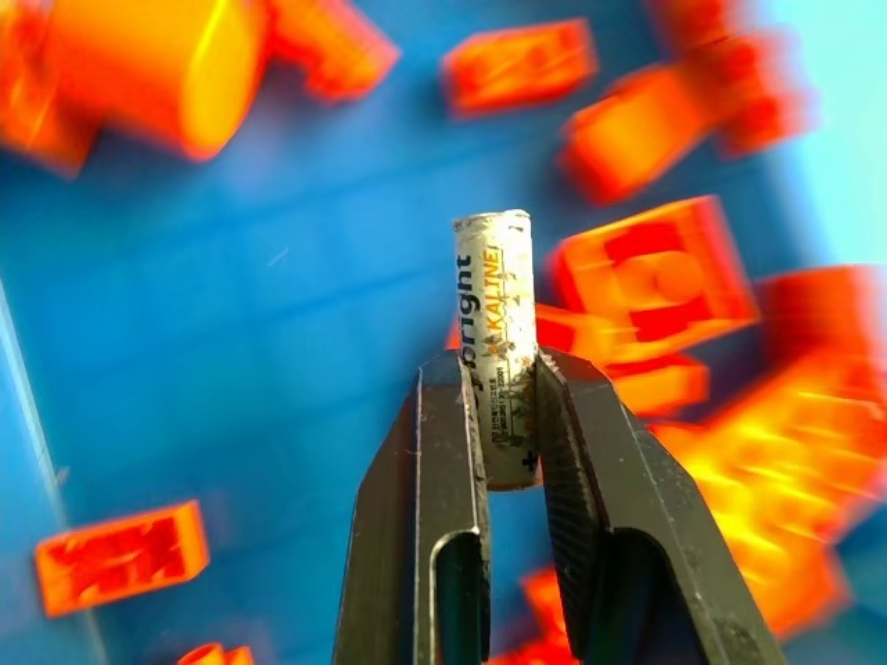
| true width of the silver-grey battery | 0.5 inches. |
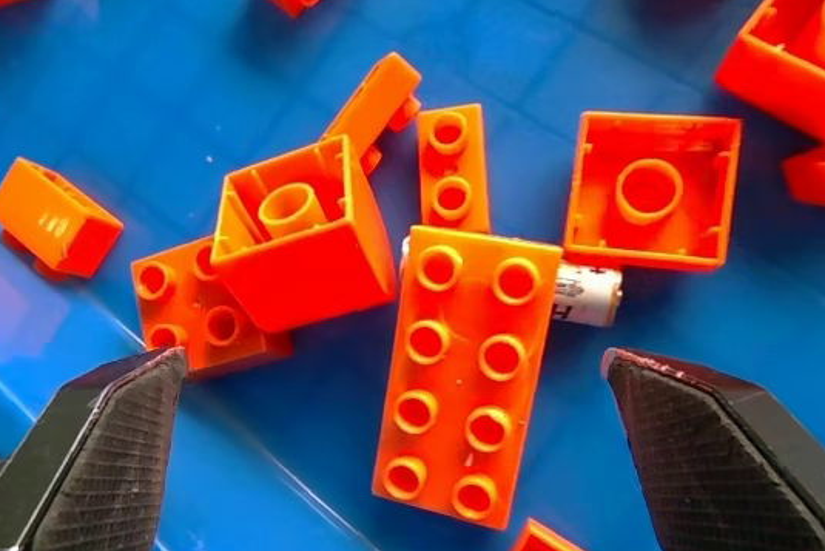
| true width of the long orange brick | 1.2 inches. |
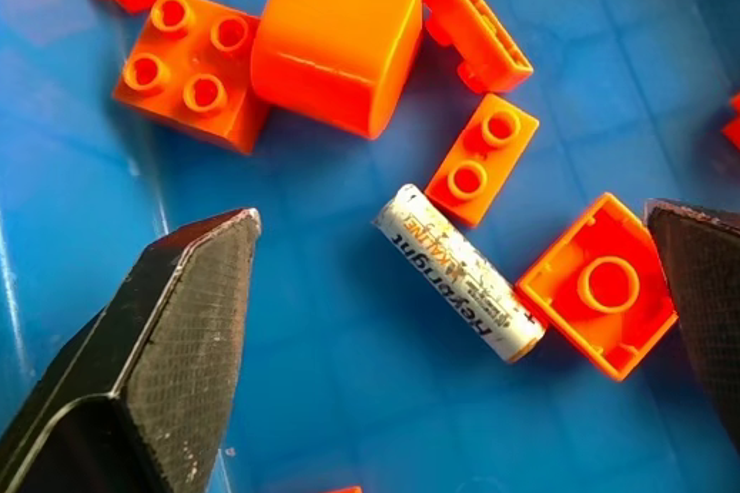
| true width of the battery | 0.5 inches. |
